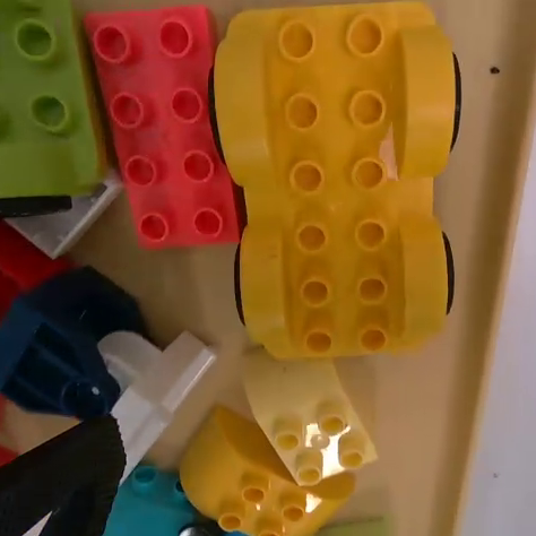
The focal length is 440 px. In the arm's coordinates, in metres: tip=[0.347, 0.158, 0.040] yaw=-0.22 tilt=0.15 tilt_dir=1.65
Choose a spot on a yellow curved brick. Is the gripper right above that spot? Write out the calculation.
Yellow curved brick: at (236, 481)
Spot straight below the gripper: (341, 348)
Gap right in the picture ≈ -0.037 m
Gap up in the picture ≈ -0.056 m
Picture right, in the arm's axes = (cos(yaw), sin(yaw)) = (cos(-0.22), sin(-0.22)) = (0.976, -0.218)
Picture up, in the arm's axes = (-sin(yaw), cos(yaw)) = (0.218, 0.976)
Move = gap right · picture right + gap up · picture up = -0.037 · (0.976, -0.218) + (-0.056) · (0.218, 0.976) = (-0.048, -0.047) m
New position = tip + move = (0.347, 0.158) + (-0.048, -0.047) = (0.299, 0.111) m
Distance to move = √((-0.048)² + (-0.047)²) = 0.067 m
Lined up (within 0.02 m)? 0.067 ≥ 0.02, so no
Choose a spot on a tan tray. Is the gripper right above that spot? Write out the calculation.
Tan tray: at (428, 392)
Spot straight below the gripper: (341, 348)
Gap right in the picture ≈ 0.033 m
Gap up in the picture ≈ -0.032 m
Picture right, in the arm's axes = (cos(yaw), sin(yaw)) = (cos(-0.22), sin(-0.22)) = (0.976, -0.218)
Picture up, in the arm's axes = (-sin(yaw), cos(yaw)) = (0.218, 0.976)
Move = gap right · picture right + gap up · picture up = 0.033 · (0.976, -0.218) + (-0.032) · (0.218, 0.976) = (0.025, -0.038) m
New position = tip + move = (0.347, 0.158) + (0.025, -0.038) = (0.372, 0.120) m
Distance to move = √(0.025² + (-0.038)²) = 0.045 m
Lined up (within 0.02 m)? 0.045 ≥ 0.02, so no
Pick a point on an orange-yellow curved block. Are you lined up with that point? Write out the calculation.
Orange-yellow curved block: at (337, 95)
Spot straight below the gripper: (341, 348)
Gap right in the picture ≈ 0.000 m
Gap up in the picture ≈ 0.071 m
Picture right, in the arm's axes = (cos(yaw), sin(yaw)) = (cos(-0.22), sin(-0.22)) = (0.976, -0.218)
Picture up, in the arm's axes = (-sin(yaw), cos(yaw)) = (0.218, 0.976)
Move = gap right · picture right + gap up · picture up = 0.000 · (0.976, -0.218) + 0.071 · (0.218, 0.976) = (0.015, 0.069) m
New position = tip + move = (0.347, 0.158) + (0.015, 0.069) = (0.362, 0.227) m
Distance to move = √(0.015² + 0.069²) = 0.071 m
Lined up (within 0.02 m)? 0.071 ≥ 0.02, so no
